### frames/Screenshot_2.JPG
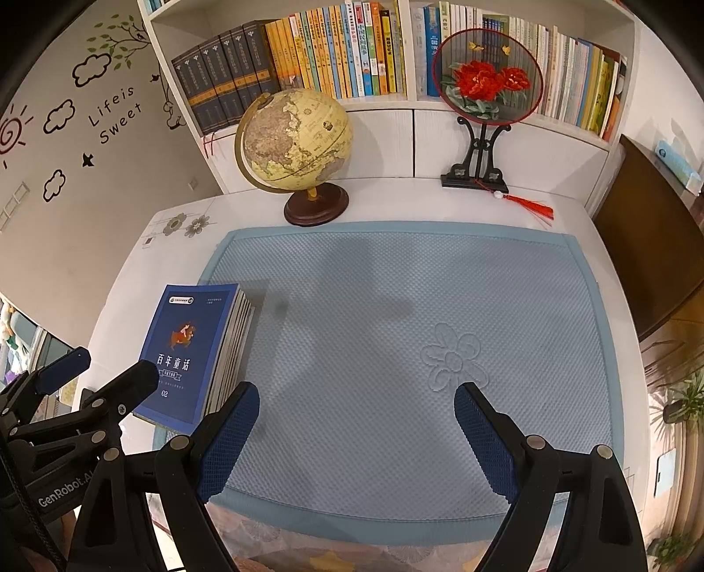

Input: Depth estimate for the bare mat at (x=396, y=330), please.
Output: About 41.1 cm.
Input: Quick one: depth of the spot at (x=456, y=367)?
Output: About 37.4 cm.
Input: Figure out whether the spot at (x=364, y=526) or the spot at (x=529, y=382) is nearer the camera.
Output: The spot at (x=364, y=526).
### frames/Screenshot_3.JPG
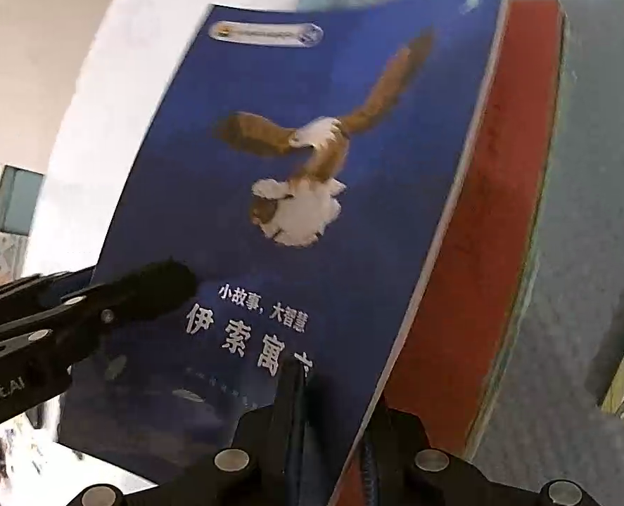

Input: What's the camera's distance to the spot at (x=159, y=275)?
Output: About 15.5 cm.
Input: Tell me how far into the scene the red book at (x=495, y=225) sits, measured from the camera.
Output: About 12.3 cm.
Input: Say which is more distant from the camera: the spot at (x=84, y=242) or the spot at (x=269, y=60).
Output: The spot at (x=84, y=242).
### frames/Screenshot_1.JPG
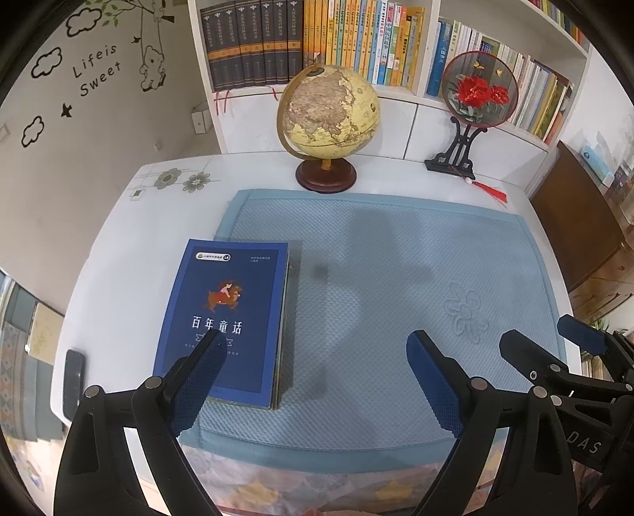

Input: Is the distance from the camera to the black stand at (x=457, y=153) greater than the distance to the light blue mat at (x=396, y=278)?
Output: Yes.
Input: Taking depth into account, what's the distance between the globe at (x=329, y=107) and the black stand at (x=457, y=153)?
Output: About 38.7 cm.
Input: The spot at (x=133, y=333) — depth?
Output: About 32.1 cm.
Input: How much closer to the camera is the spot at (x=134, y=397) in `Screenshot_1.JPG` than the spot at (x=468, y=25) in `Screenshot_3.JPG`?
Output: 6.3 cm.
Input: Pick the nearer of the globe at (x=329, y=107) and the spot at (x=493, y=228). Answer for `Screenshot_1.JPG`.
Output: The globe at (x=329, y=107).
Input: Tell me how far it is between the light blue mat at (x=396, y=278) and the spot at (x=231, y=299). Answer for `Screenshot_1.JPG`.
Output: About 25.0 cm.
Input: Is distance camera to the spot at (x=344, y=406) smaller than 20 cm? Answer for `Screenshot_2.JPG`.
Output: No.
